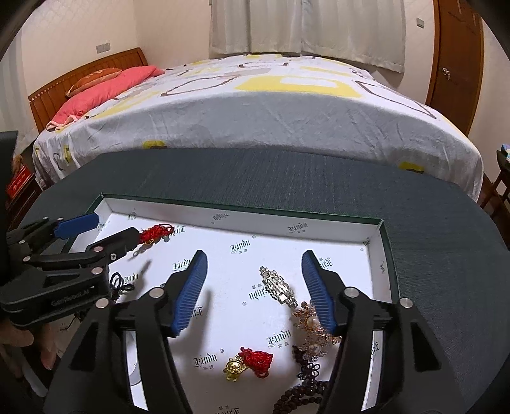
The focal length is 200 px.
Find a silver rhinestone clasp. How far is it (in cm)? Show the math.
Location: (277, 287)
Edge pixels: (269, 294), (285, 281)
Size in pixels = sqrt((285 - 269)^2 + (294 - 281)^2) = 21 px
Actual size: about 1.7 cm
Depth = focal length * actual size / size in pixels = 200 * 1.7 / 21 = 16.2 cm
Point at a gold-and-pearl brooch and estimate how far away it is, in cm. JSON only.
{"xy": [313, 322], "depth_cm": 12.5}
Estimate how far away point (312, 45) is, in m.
1.128
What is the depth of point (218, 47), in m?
1.283
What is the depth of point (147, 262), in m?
0.175
